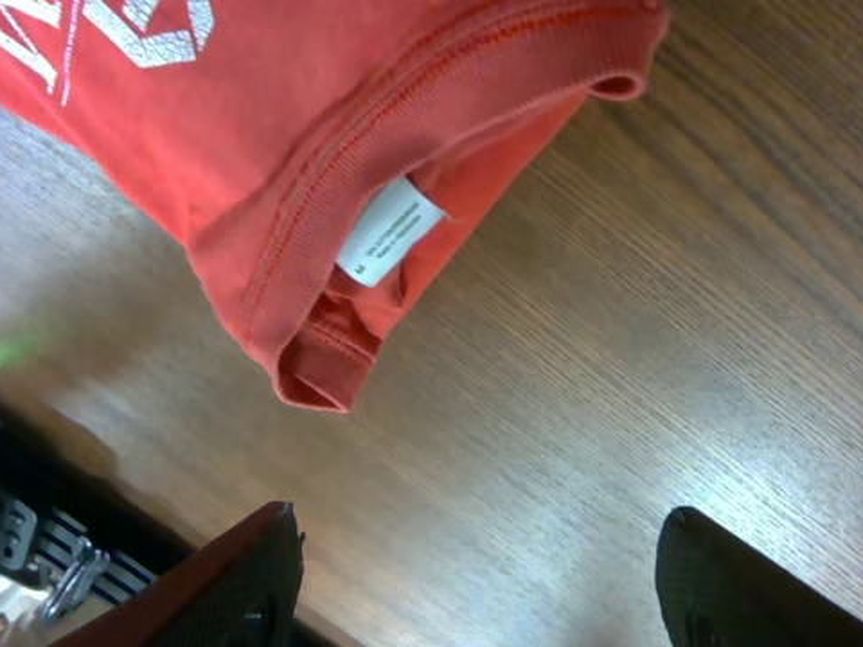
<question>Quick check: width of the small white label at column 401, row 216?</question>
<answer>That'd be about 1.7 cm.</answer>
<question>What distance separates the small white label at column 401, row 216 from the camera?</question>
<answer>16.5 cm, roughly.</answer>
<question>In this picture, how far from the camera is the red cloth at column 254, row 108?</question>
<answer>Looks like 15.3 cm.</answer>
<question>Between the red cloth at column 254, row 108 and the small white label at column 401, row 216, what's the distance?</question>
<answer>4.7 cm or so.</answer>
